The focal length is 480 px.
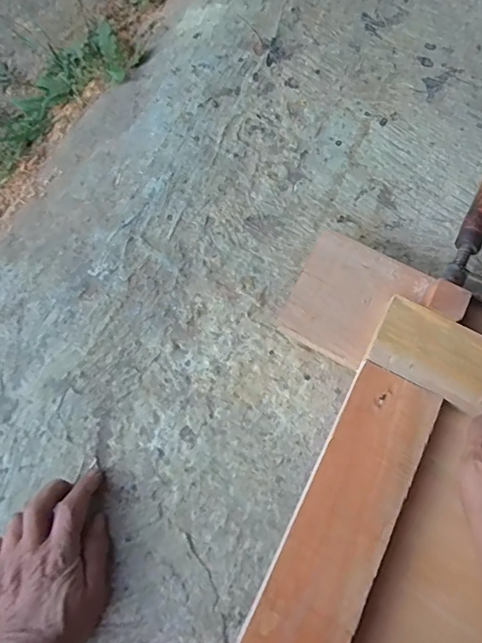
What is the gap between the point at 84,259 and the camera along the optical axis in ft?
1.981

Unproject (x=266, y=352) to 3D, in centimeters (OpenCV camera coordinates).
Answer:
(3.1, 3.0, 55.8)

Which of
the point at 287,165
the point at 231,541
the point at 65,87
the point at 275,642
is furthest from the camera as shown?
the point at 65,87

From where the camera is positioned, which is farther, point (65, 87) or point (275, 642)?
point (65, 87)

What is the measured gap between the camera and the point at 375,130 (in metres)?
0.585

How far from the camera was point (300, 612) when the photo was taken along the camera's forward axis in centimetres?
42.8

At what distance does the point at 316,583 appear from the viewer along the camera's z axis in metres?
0.429

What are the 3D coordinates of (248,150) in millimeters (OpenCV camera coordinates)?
(9, -225, 599)

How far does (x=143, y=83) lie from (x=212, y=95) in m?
0.115

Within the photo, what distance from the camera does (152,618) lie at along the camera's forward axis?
0.528 metres

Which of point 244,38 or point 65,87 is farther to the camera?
point 65,87

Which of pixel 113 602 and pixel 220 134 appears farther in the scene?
pixel 220 134

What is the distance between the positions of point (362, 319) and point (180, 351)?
0.209m

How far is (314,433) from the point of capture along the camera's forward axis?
1.762ft

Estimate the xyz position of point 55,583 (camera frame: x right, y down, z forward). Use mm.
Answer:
(-154, 217, 499)

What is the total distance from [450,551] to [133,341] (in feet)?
1.232

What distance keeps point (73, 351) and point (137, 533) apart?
0.196 metres

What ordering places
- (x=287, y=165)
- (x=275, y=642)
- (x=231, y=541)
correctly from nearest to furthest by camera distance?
(x=275, y=642), (x=231, y=541), (x=287, y=165)

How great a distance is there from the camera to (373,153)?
0.581 metres

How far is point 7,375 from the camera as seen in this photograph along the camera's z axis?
588 mm

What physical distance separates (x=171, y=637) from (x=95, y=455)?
179 mm

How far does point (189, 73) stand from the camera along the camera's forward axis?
24.79 inches

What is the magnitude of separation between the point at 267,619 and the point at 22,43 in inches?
33.70
